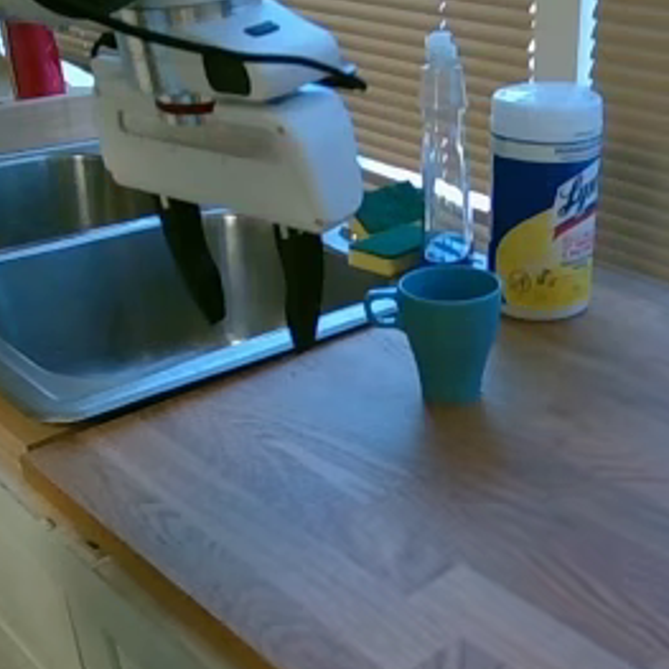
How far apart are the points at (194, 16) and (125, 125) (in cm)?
12.6
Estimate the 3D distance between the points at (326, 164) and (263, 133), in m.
0.041
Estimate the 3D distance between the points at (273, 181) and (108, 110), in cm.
14.1
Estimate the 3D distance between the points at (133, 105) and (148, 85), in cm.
6.5
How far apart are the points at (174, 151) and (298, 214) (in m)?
0.103
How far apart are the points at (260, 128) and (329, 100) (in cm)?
4.1
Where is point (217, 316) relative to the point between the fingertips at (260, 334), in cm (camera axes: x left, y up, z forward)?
3.4, 1.5, 1.7
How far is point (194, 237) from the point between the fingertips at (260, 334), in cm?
7.7
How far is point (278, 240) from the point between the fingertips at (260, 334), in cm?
9.8
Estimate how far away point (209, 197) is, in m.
0.618
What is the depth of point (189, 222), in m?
0.665
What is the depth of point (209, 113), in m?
0.574
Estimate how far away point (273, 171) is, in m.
0.573
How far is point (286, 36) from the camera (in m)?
0.550
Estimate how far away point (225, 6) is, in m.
0.538
